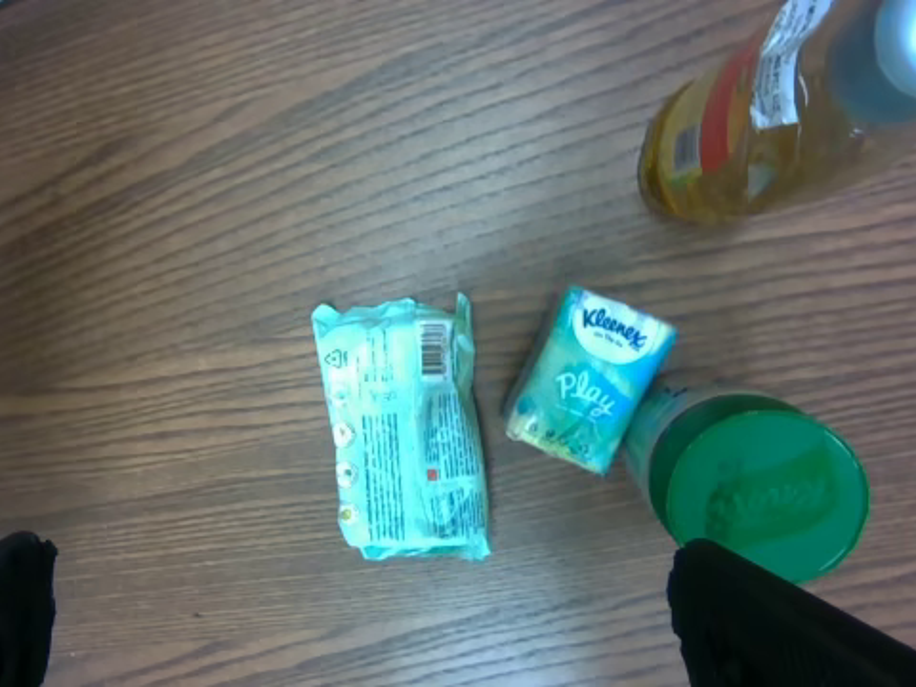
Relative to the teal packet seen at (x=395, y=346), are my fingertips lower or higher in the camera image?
lower
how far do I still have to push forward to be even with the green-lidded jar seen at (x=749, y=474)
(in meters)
0.104
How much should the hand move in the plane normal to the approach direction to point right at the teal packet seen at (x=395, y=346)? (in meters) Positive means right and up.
[0.008, -0.053]
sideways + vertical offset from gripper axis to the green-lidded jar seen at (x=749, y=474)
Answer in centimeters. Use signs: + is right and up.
[12.9, -6.0]
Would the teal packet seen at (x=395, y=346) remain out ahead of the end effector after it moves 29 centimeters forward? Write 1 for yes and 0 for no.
0
